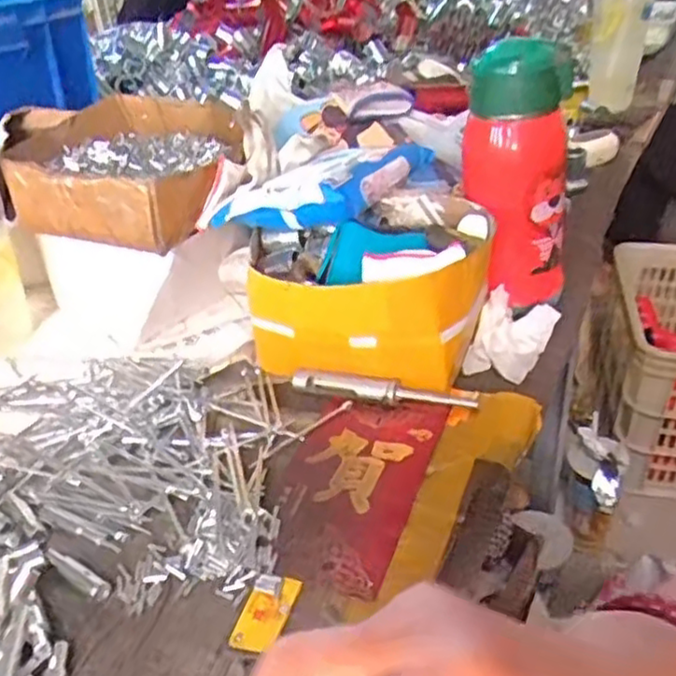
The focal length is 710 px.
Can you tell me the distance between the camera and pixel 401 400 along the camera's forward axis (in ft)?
1.633

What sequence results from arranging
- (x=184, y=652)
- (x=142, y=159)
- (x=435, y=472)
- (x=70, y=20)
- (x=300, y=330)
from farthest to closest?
(x=70, y=20) > (x=142, y=159) > (x=300, y=330) > (x=435, y=472) > (x=184, y=652)

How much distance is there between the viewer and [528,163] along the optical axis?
51.8 cm

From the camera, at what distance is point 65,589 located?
0.396m

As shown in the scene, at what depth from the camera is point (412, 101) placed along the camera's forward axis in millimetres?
722

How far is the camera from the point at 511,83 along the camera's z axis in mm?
516

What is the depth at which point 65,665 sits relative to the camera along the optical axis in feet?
1.165

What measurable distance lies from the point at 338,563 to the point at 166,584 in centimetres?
9.7

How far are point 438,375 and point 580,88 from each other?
0.785 m

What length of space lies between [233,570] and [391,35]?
884 mm

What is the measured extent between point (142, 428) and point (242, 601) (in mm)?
161

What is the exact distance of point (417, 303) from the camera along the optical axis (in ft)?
1.551

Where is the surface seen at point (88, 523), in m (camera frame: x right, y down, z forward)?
(-0.154, 0.115, 0.437)

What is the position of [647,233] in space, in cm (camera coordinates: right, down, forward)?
(70.3, -23.7, 160.7)

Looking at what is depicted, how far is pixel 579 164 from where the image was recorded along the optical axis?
80.7 centimetres

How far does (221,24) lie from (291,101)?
18.49 inches

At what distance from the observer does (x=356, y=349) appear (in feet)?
1.635

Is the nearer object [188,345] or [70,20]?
[188,345]

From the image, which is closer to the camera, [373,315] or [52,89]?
[373,315]

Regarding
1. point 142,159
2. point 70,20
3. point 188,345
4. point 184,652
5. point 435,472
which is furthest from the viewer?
point 70,20

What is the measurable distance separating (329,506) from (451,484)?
0.251 ft

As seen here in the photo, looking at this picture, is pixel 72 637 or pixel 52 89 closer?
pixel 72 637

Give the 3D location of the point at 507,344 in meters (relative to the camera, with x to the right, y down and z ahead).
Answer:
(0.127, 0.005, 0.529)
